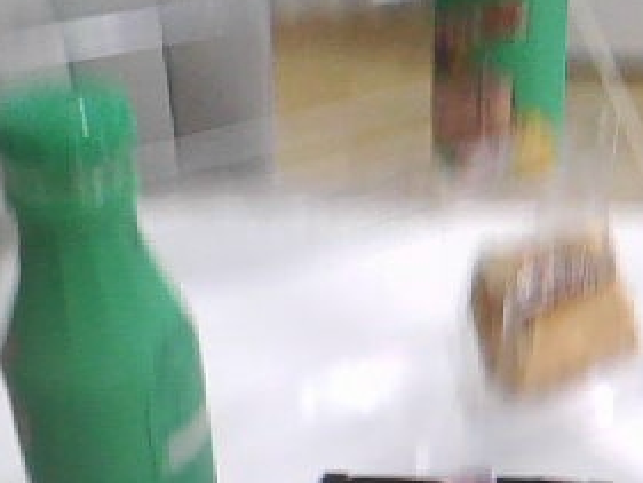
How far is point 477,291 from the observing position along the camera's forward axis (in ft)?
1.753

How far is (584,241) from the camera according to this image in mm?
513

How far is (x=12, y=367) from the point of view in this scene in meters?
0.388

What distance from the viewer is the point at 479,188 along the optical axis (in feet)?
1.784

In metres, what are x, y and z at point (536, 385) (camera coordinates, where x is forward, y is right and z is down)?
(0.513, 0.100, 0.067)

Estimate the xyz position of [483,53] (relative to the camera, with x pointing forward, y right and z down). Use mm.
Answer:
(513, 74, -86)

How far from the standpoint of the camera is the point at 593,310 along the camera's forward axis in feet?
1.697

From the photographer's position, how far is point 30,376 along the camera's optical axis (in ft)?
1.255

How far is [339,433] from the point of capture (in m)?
0.684

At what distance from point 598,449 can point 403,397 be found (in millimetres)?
131

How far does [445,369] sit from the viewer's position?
0.739 metres

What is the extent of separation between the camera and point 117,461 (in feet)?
1.289

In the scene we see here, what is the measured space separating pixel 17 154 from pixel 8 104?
21 mm

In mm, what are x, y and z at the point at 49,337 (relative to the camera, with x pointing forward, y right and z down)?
(377, -87, 31)
